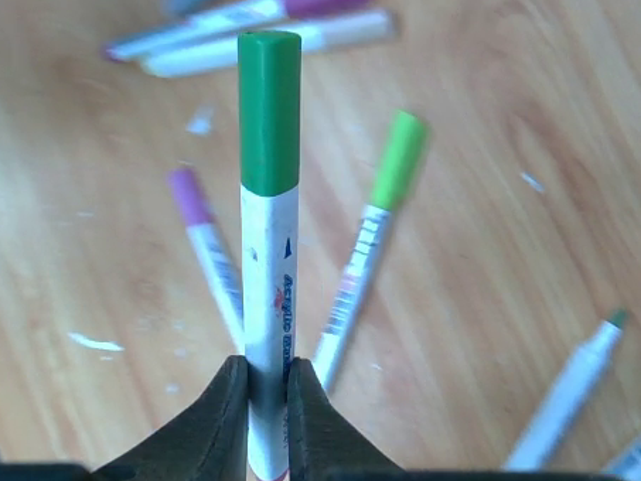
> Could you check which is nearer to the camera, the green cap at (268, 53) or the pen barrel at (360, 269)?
the green cap
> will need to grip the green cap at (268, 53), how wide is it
about 0.011 metres
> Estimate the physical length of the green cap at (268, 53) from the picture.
about 0.030 metres
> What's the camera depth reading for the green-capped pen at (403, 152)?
about 0.237 metres
